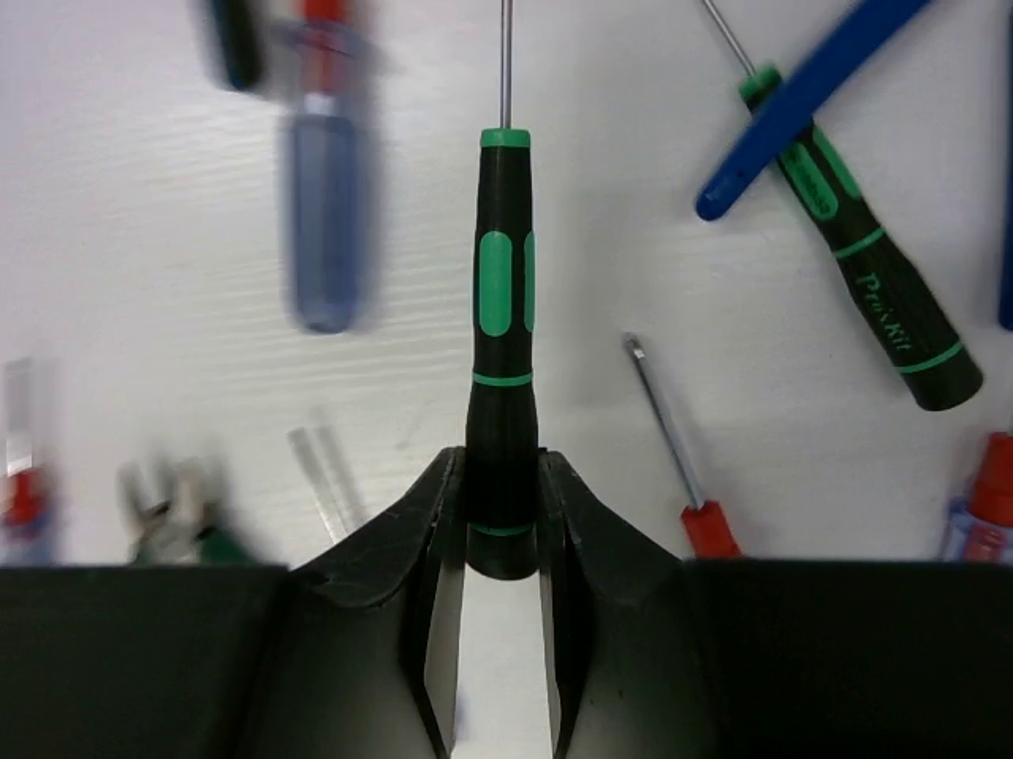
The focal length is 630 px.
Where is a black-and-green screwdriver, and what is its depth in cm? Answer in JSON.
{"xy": [504, 317], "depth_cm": 12.6}
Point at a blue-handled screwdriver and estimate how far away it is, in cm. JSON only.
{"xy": [330, 222], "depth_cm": 17.2}
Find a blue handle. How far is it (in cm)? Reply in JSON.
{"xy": [808, 95], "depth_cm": 14.2}
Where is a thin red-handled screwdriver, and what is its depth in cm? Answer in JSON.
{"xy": [697, 513], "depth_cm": 18.1}
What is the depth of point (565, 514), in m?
0.099
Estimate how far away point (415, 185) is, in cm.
17.7
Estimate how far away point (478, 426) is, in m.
0.134
